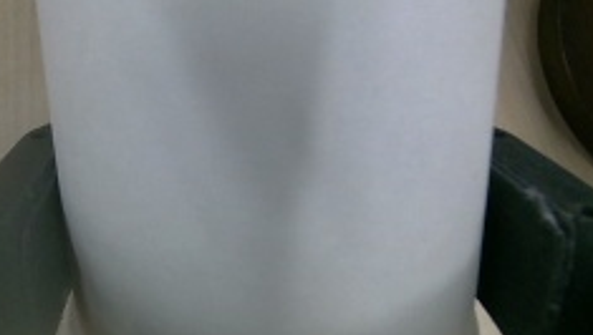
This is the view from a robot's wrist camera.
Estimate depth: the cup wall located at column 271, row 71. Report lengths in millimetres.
45
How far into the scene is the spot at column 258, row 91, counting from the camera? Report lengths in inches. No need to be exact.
2
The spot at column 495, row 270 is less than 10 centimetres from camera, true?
yes
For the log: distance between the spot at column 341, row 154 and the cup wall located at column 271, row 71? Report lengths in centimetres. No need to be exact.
1
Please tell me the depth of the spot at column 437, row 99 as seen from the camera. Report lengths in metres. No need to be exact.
0.05
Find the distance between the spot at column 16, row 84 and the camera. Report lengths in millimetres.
159
